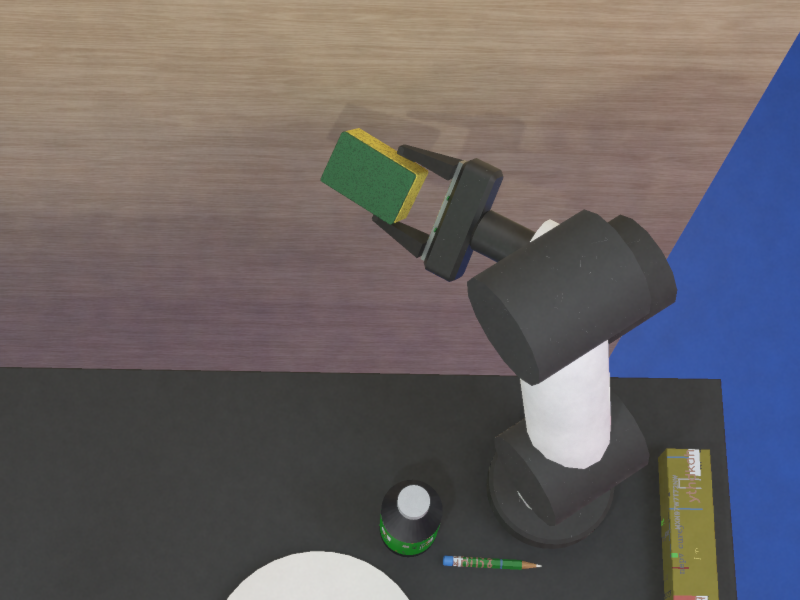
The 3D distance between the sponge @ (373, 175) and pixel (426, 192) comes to 0.29 m.
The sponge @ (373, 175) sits 1.32 m from the camera.
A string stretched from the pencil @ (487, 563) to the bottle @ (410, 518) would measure 0.15 m.
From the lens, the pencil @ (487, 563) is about 1.39 m away.
